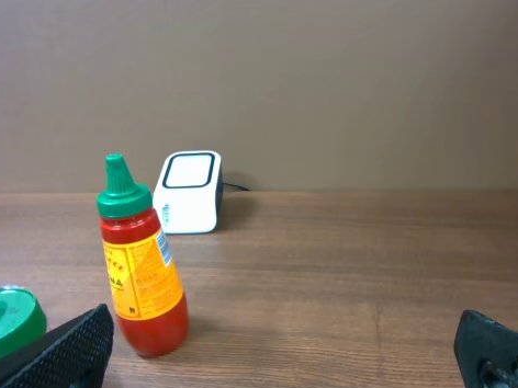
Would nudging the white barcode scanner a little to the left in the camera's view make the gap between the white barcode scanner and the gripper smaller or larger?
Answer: larger
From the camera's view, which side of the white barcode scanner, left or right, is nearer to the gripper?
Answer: right
